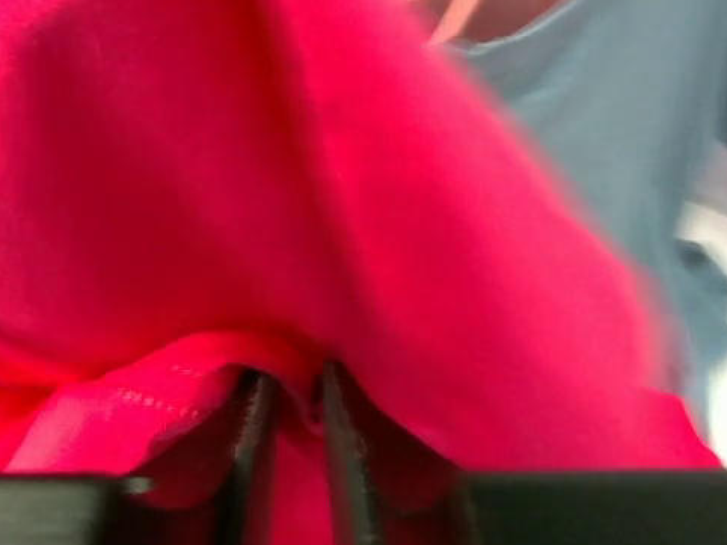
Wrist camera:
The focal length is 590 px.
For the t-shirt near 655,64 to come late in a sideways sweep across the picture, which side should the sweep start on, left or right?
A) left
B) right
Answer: A)
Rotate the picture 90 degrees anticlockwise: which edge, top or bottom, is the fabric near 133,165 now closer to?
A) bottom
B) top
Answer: A)
